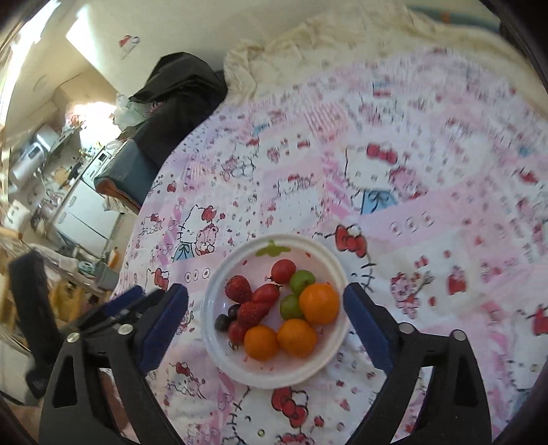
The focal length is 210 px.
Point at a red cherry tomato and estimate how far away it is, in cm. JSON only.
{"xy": [282, 271], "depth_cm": 25.4}
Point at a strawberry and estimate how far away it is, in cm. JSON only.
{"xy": [236, 289], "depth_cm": 26.4}
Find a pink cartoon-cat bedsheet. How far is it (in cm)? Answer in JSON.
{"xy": [417, 155], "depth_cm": 23.8}
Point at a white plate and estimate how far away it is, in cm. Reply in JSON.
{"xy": [282, 371], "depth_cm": 19.3}
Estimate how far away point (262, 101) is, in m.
0.676
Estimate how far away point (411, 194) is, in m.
0.218
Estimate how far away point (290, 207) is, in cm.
31.3
